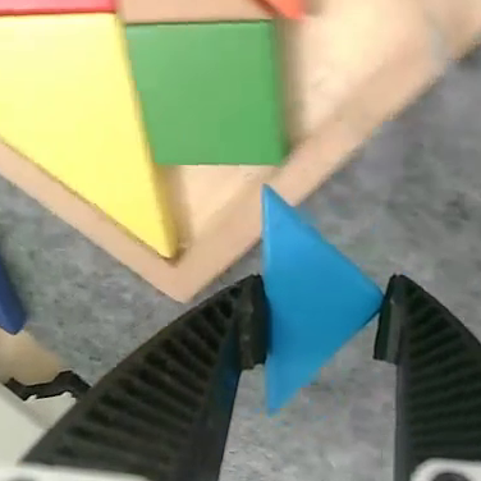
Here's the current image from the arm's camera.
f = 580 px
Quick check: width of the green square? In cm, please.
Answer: about 3.5 centimetres
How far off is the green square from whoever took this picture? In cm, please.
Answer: about 13.9 centimetres
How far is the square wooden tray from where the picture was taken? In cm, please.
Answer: about 12.8 centimetres
